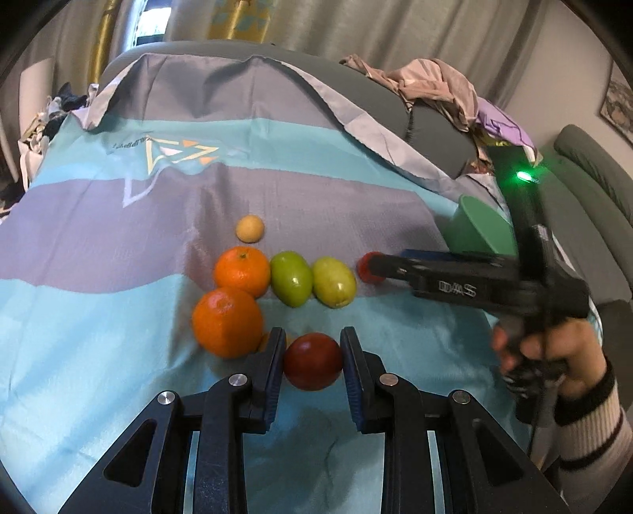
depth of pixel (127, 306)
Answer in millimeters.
133 millimeters

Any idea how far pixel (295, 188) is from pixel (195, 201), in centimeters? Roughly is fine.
12 centimeters

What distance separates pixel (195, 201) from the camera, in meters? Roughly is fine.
0.20 meters

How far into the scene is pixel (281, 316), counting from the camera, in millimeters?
185 millimeters

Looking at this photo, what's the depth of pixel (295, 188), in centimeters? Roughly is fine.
28 centimeters

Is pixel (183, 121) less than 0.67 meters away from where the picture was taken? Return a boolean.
true

